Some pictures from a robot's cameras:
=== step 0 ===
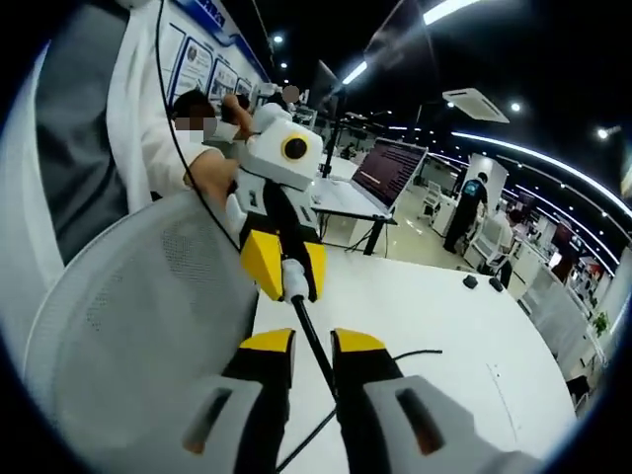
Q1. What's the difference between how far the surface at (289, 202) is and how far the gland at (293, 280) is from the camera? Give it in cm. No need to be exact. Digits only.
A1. 6

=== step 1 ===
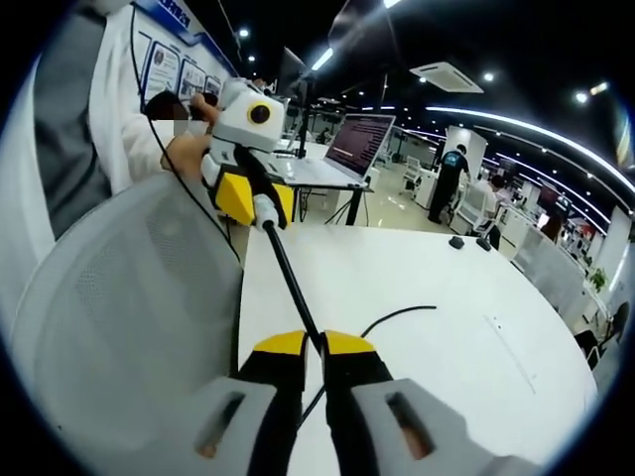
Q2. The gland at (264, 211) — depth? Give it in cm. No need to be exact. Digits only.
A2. 15

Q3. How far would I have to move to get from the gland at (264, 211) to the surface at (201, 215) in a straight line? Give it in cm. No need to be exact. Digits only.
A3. 23

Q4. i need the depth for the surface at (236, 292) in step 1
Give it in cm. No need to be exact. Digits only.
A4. 37

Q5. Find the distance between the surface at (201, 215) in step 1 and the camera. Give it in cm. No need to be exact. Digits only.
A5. 31

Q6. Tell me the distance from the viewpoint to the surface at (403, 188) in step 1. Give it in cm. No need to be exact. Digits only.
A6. 445

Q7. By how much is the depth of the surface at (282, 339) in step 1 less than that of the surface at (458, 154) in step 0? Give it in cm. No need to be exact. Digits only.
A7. 453

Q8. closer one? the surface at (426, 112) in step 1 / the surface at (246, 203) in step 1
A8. surface at (246, 203) in step 1

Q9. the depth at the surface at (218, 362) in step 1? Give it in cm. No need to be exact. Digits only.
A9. 24

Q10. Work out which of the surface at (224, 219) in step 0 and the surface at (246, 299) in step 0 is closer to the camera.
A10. surface at (224, 219) in step 0

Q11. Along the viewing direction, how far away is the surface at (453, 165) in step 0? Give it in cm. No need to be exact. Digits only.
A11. 480

